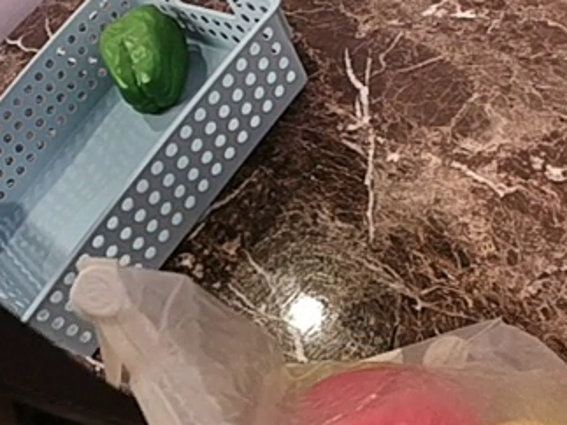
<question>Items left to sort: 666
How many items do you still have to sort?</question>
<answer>666 items</answer>
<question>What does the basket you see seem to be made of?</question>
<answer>Plastic</answer>
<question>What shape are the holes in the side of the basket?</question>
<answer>Round or oval</answer>
<question>Can you estimate how far point x=397, y=153 is from the basket at x=30, y=195 (mm)? No need to be exact.</question>
<answer>Approx. 325 millimetres</answer>
<question>what depth is point x=516, y=160 at
Use mm. No need to be exact.</question>
<answer>Approx. 365 millimetres</answer>
<question>From the camera, how far is the basket at x=30, y=195 (mm)? No need to be exact.</question>
<answer>Approx. 512 millimetres</answer>
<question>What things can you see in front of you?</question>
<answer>A basket, a green pepper and part of a red object</answer>
<question>Find the depth of point x=348, y=190. Use mm. No need to be exact.</question>
<answer>Approx. 400 millimetres</answer>
